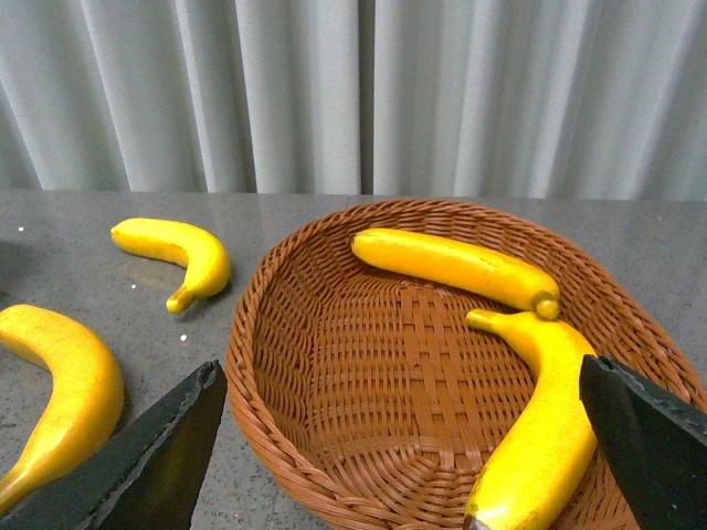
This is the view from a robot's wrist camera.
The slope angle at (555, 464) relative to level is 15°.
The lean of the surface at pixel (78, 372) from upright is 87°.
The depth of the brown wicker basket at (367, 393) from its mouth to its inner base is 5.8 centimeters.
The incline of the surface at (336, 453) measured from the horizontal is 3°.
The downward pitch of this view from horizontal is 29°.
